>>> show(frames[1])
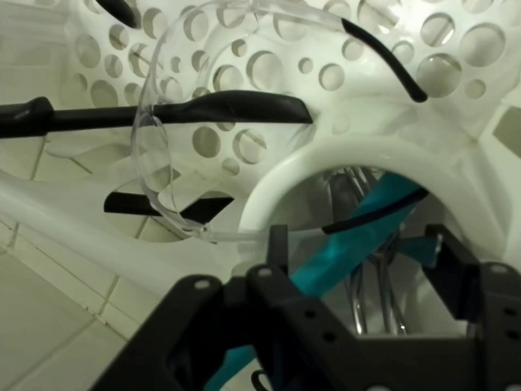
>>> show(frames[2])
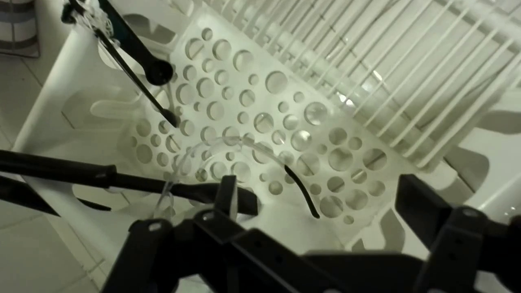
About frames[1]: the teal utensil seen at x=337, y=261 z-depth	19.6 cm
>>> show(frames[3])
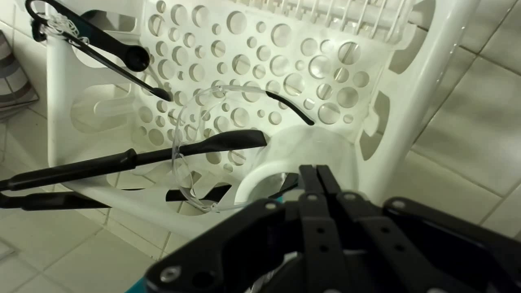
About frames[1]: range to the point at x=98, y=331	39.4 cm
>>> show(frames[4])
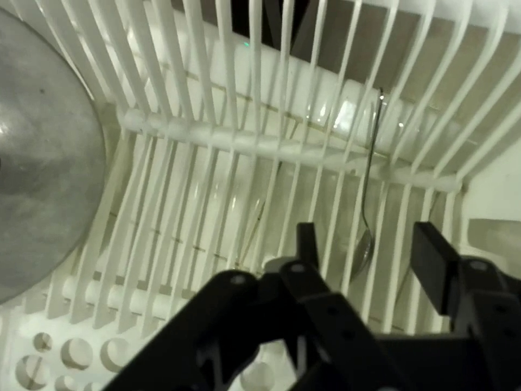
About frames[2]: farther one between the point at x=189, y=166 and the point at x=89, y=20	The point at x=189, y=166
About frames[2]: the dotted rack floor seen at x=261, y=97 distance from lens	32.6 cm
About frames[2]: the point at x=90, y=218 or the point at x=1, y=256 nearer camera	The point at x=90, y=218
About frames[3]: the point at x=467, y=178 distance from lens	32.4 cm
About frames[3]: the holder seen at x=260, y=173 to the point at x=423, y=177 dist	19.2 cm
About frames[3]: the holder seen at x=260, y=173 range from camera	27.7 cm
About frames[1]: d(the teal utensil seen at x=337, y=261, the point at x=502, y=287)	9.4 cm
